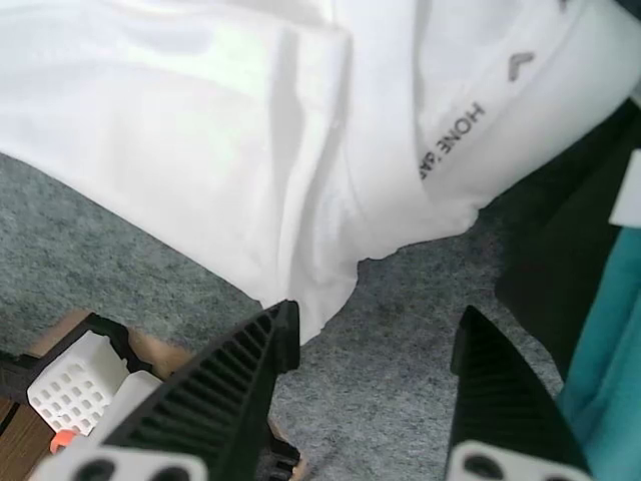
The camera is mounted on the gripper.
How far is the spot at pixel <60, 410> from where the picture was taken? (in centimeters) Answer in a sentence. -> The camera is separated from the spot at pixel <60, 410> by 21.3 cm.
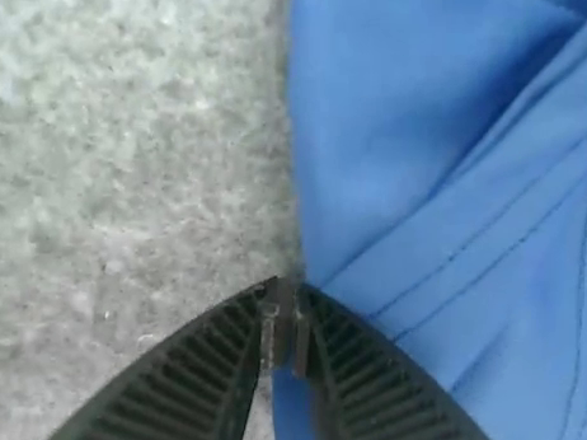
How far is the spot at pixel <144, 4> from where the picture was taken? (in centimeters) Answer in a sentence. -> The camera is separated from the spot at pixel <144, 4> by 11.3 cm.
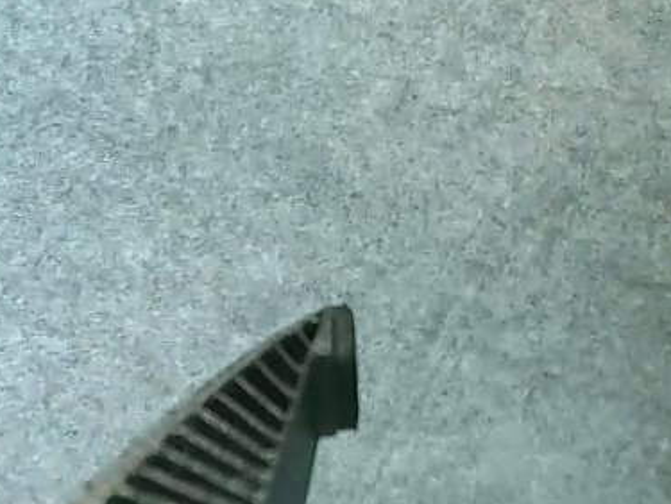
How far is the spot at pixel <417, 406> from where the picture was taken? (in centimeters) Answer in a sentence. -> The camera is separated from the spot at pixel <417, 406> by 29.8 cm.
